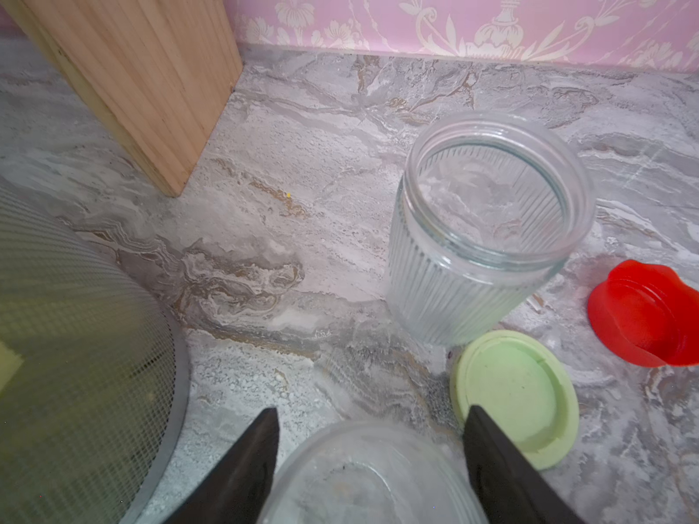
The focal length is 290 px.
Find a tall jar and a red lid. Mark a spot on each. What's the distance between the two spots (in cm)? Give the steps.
Tall jar: at (465, 230), depth: about 11.4 cm
Red lid: at (648, 313), depth: about 23.0 cm
Gap in the image plane: about 18.9 cm
Depth gap = 23.0 - 11.4 = 11.6 cm
Straight-line distance = sqrt(gap in the image plane^2 + depth gap^2) = sqrt(18.9^2 + 11.6^2) = 22.2 cm
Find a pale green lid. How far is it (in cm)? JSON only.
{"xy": [508, 375], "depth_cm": 20.6}
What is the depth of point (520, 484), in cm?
6.4
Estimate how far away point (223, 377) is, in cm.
20.7
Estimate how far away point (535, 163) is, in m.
0.136
